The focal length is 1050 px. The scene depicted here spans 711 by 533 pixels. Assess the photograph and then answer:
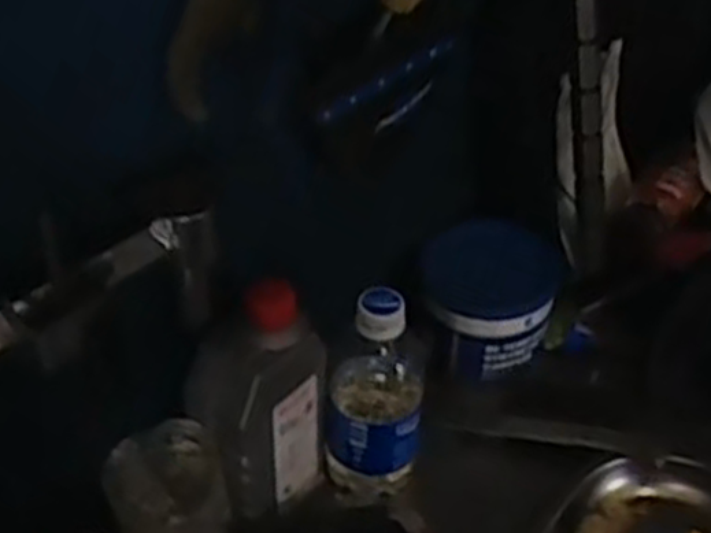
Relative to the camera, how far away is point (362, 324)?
63.9 cm

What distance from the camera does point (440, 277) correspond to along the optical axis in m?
0.761

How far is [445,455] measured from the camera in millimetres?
764

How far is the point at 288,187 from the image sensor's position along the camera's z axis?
2.016 feet

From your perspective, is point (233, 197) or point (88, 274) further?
point (233, 197)

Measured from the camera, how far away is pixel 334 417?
680 millimetres

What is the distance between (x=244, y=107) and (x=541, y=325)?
0.320 meters

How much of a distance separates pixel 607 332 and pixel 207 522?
1.124 ft

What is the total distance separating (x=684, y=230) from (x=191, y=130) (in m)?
0.469

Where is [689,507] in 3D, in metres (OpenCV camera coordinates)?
(0.227, 0.164, 0.721)

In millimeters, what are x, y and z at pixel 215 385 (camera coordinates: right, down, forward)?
(-83, 71, 623)

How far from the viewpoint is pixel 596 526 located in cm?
69.5

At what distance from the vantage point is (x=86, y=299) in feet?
1.634

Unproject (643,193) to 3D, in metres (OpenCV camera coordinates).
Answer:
(0.230, -0.058, 0.855)

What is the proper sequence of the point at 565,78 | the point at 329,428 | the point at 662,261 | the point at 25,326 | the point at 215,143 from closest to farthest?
the point at 25,326
the point at 215,143
the point at 329,428
the point at 565,78
the point at 662,261

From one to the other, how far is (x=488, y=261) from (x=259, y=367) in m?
0.231

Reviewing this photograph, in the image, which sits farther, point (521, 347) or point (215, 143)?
point (521, 347)

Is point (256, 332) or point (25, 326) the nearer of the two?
point (25, 326)

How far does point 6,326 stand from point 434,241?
34.6 cm

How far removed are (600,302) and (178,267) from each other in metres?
0.379

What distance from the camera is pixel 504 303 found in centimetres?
79.2

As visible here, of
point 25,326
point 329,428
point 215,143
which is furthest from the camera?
point 329,428

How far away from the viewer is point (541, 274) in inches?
31.69
